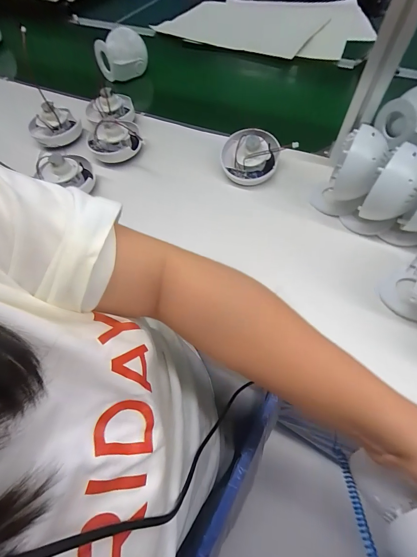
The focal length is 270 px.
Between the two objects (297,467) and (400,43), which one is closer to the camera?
(400,43)

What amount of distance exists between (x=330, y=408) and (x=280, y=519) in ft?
2.072

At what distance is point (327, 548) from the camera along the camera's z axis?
0.571 metres

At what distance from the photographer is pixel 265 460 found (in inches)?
27.49

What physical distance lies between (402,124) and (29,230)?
673 millimetres

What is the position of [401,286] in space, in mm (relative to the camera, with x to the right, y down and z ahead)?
(282, 12, 397)

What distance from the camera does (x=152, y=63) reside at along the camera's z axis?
99.0cm

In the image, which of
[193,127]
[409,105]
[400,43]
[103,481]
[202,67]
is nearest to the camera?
[103,481]

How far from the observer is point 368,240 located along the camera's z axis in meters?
0.440

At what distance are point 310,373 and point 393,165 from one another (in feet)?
1.039

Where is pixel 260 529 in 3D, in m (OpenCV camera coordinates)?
(0.120, 0.580, 0.628)

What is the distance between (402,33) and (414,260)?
0.293 metres

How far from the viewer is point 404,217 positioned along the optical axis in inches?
16.14

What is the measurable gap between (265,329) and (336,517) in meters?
0.661

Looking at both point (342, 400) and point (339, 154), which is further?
point (339, 154)

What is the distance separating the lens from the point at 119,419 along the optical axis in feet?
0.602

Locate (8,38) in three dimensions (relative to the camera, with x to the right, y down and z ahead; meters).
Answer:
(-0.679, -0.811, 0.918)

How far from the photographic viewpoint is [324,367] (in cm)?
20.1

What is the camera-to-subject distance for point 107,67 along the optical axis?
2.449 feet

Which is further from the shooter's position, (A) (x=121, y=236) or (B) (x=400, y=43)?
(B) (x=400, y=43)

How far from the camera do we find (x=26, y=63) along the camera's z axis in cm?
93.4

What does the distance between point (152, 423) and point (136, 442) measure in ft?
0.052

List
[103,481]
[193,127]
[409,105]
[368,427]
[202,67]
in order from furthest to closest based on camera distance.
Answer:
[202,67], [193,127], [409,105], [368,427], [103,481]
